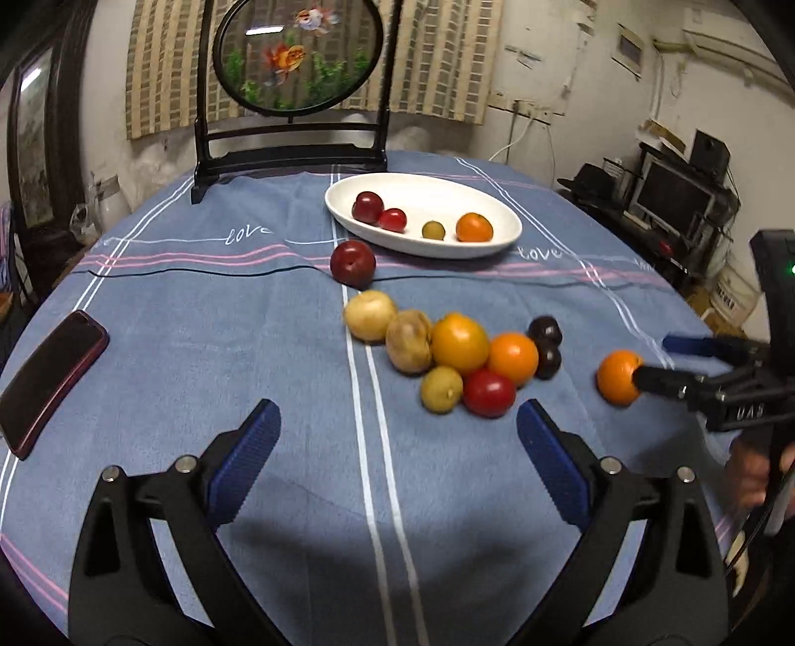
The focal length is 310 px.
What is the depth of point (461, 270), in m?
0.316
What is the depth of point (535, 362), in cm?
19.3
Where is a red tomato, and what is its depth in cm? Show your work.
Location: (490, 393)
Edge pixels: (479, 415), (497, 374)
Size in the image = √((497 − 479)² + (415 − 374)²) = 45 px
Actual size ≈ 2.7 cm
Depth = focal length × actual size / size in the image = 310 × 2.7 / 45 = 18.6 cm
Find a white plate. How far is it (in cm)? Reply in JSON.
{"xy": [426, 198], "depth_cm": 44.9}
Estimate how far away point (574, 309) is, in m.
0.284
